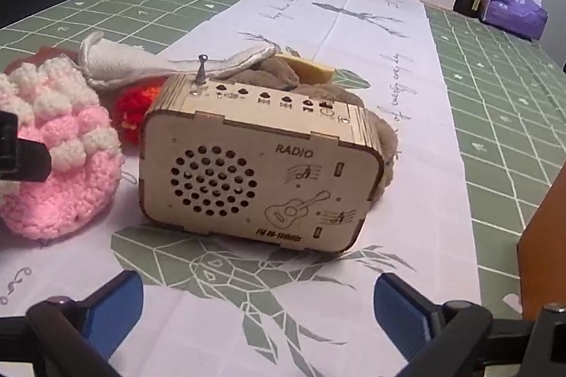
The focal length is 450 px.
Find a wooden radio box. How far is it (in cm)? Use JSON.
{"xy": [278, 167], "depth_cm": 20.8}
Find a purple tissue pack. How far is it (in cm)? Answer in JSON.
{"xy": [513, 14], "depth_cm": 84.2}
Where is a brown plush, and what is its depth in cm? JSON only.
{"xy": [271, 73], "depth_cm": 30.6}
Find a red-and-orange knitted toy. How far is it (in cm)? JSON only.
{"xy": [135, 99], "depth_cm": 27.2}
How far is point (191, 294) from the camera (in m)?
0.21
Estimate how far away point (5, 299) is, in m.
0.18
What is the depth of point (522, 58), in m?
0.71
